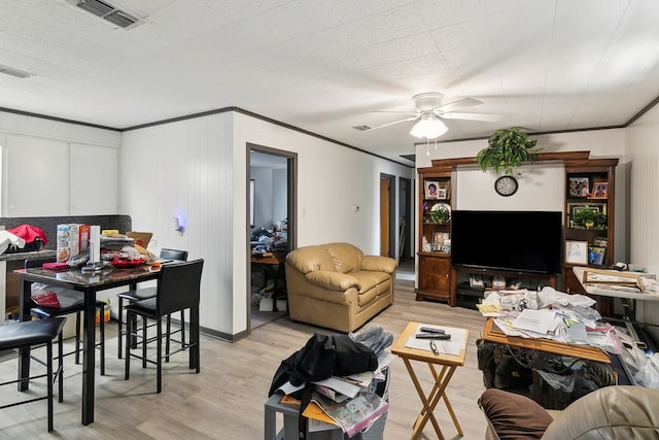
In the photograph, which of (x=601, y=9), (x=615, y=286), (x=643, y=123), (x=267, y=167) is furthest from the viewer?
(x=267, y=167)

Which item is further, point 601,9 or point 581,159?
point 581,159

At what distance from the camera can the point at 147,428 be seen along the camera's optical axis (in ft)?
7.57

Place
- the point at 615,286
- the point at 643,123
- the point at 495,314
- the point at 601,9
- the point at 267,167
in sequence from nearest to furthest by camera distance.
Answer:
1. the point at 601,9
2. the point at 495,314
3. the point at 615,286
4. the point at 643,123
5. the point at 267,167

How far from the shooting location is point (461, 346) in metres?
2.02

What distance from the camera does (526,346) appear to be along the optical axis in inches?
78.7

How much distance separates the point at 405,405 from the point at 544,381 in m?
0.96

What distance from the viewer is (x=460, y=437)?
2.22 meters

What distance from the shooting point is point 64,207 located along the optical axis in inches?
177

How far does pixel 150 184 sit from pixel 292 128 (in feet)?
6.60

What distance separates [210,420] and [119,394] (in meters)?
0.85

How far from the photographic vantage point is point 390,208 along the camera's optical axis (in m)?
8.46

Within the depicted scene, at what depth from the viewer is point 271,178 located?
27.2ft

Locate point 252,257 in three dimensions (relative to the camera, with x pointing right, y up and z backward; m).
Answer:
(-1.09, -0.53, -5.04)

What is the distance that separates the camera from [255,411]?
8.28 ft

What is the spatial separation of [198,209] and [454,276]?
3638 millimetres

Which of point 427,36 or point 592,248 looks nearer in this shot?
point 427,36

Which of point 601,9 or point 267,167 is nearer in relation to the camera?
point 601,9

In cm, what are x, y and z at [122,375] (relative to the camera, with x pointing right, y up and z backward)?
(-175, -131, -299)

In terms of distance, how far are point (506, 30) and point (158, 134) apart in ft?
13.4

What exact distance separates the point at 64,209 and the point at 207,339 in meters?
2.56

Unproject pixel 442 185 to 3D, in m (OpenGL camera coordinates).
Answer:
(1.75, 0.53, -5.50)

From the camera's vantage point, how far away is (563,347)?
1.98 meters
